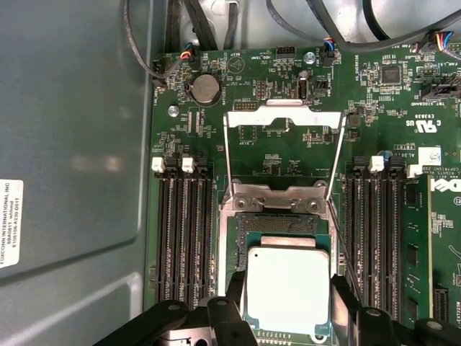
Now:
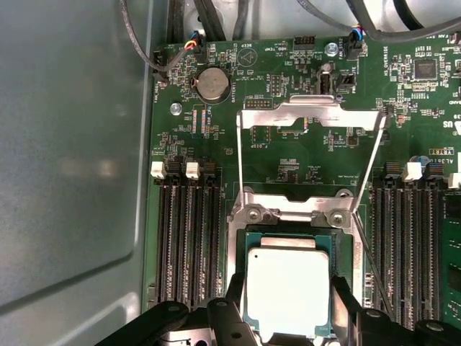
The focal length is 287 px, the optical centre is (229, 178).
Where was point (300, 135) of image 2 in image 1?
[282, 134]
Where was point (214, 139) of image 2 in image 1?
[207, 137]
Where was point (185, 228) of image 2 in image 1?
[182, 216]
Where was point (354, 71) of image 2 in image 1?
[329, 76]
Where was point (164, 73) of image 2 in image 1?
[163, 79]
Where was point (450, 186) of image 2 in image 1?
[408, 176]
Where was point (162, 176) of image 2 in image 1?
[161, 170]
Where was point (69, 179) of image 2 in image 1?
[84, 171]
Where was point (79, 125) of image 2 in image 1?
[91, 126]
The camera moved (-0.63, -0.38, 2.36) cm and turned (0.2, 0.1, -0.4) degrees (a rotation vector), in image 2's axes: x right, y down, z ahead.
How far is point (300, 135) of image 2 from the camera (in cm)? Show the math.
In image 1: (282, 134)
Lens distortion: small
Without the rotation = (282, 134) rotated by (-0.2, -0.1, 0.4) degrees = (282, 135)
Parallax in x = 282 - 300 = -18 px
Pixels from centre = 282 - 229 = 53 px
Depth = (focal length × move right - pixels from centre × move ahead) / parallax = (287 × (-0.63) - 53 × 2.36) / (-18) = (-180.81 - 125.08) / (-18) = -305.89 / (-18) = 17.0 cm
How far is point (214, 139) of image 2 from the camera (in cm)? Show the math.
In image 1: (207, 137)
Lens distortion: small
Without the rotation = (207, 137) rotated by (-0.2, -0.1, 0.4) degrees = (207, 138)
Parallax in x = 207 - 214 = -7 px, too small to triangulate
Depth ≈ 17.5 cm
